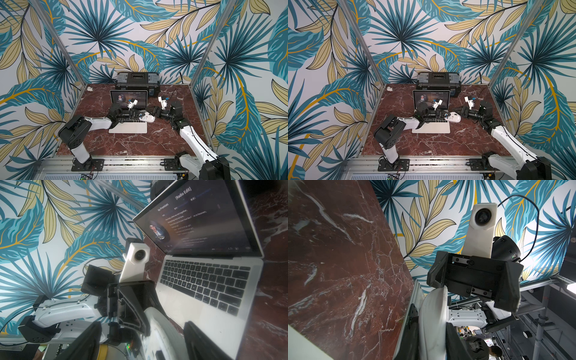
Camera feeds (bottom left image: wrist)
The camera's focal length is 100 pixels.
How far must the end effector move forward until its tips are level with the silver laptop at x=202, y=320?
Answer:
119 mm
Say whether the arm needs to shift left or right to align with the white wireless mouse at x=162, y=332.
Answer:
right
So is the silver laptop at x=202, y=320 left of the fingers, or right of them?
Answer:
right
